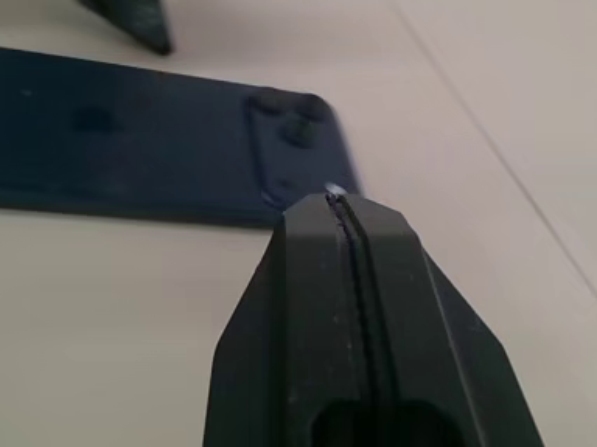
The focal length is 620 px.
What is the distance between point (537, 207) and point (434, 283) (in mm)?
259

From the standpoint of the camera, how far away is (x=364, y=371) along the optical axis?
0.062 m

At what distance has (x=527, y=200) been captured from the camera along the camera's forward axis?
31.1 cm

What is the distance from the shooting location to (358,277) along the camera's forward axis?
0.234 feet

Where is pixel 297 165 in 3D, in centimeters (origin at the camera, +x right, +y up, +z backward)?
(0.0, 2.3, -24.5)

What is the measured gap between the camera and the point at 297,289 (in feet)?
0.224

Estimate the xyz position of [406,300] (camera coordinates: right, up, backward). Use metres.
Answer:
(0.012, -0.008, -0.068)

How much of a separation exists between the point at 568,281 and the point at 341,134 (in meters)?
0.123

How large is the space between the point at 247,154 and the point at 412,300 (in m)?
0.178

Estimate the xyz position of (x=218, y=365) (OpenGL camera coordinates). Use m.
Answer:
(-0.009, -0.016, -0.070)

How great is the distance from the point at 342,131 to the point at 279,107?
0.145 ft

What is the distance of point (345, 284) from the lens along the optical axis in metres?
0.070

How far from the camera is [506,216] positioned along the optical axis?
11.75 inches

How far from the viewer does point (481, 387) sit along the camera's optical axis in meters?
0.064

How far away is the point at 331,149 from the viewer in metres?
0.257

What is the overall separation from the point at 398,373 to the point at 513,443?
13mm

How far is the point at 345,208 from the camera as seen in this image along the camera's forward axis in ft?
0.285
